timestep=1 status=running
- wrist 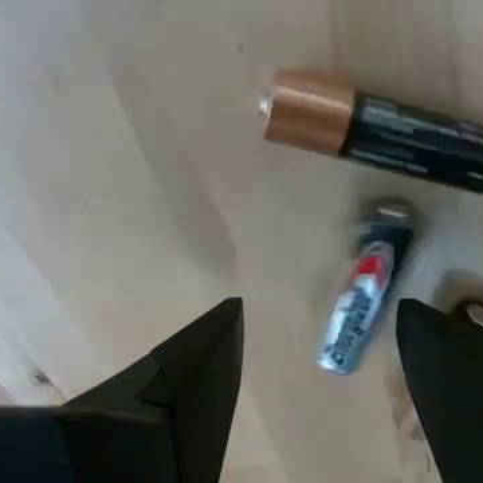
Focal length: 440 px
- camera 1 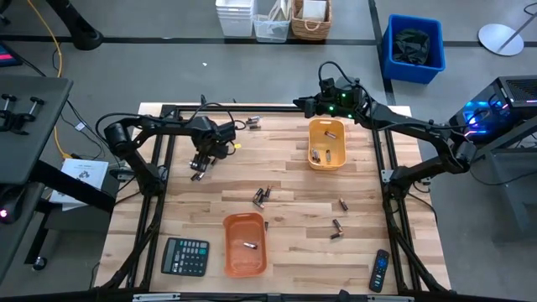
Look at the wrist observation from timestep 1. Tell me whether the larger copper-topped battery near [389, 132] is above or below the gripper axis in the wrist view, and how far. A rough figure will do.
That's 5 centimeters up, gripper frame.

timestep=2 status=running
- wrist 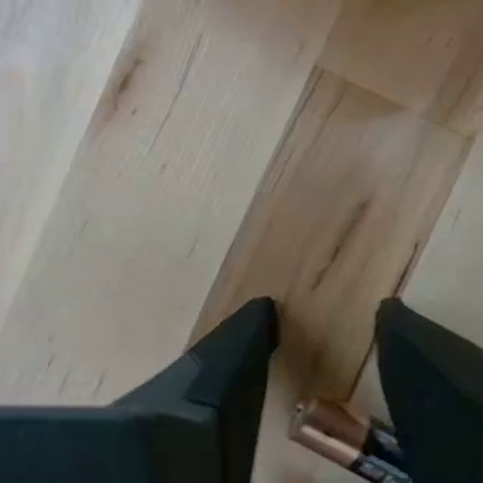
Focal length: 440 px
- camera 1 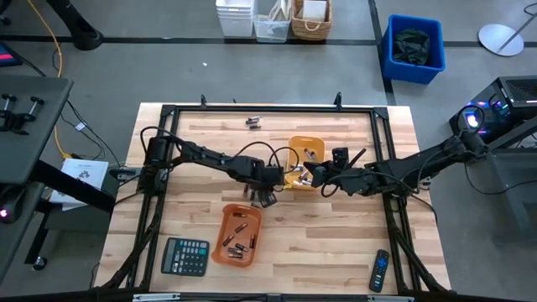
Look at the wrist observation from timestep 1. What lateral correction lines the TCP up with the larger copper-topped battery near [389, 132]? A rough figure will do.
I'd say 1 centimeter right.

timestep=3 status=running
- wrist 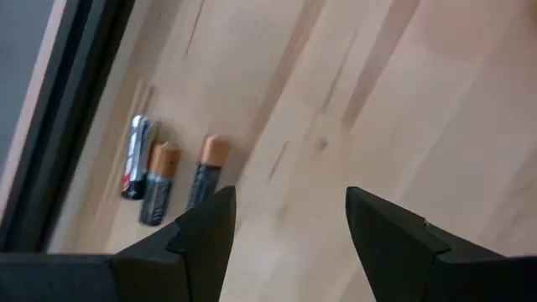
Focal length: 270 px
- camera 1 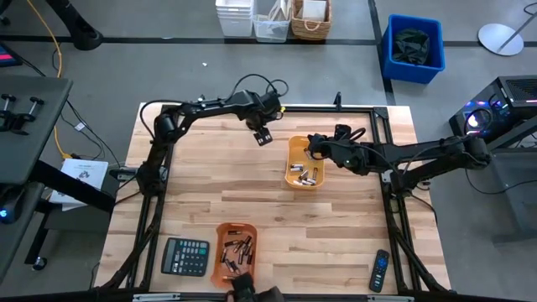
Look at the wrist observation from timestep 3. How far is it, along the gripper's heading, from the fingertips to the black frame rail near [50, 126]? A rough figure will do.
5 centimeters in the pointing direction.

